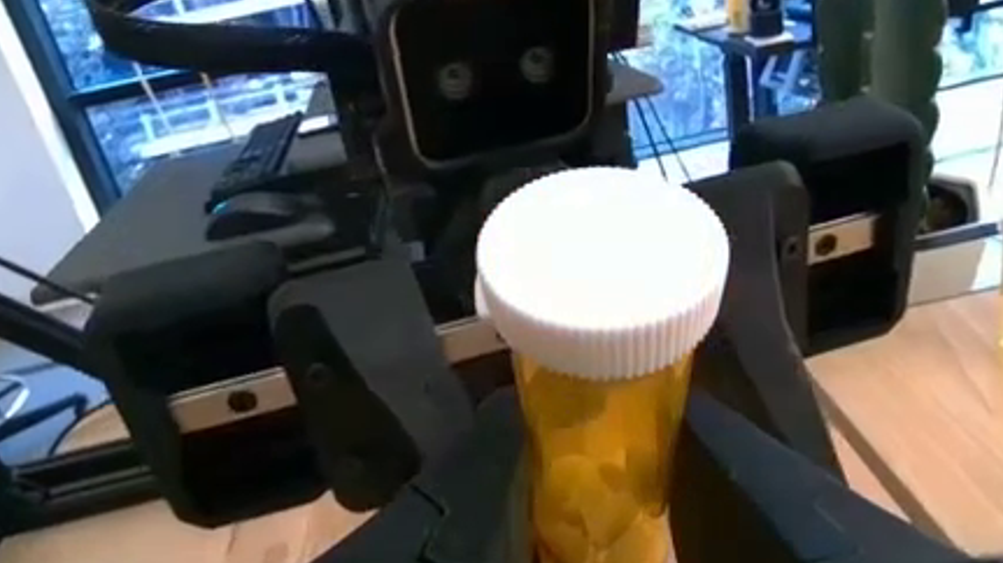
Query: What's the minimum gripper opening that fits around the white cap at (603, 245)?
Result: 2.5 centimetres.
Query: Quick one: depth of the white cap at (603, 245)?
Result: 7.9 centimetres.
